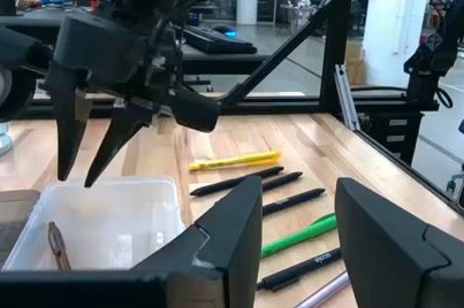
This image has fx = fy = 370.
1. Cropping slivers off the image's lower edge, which object is lost sooner, the green pen at pixel column 325, row 223 or the black pen at pixel column 283, row 278?
the black pen
2. Which way should the camera pan to push the purple pen at pixel column 320, row 297 further from the centre of the view, right or left?
left
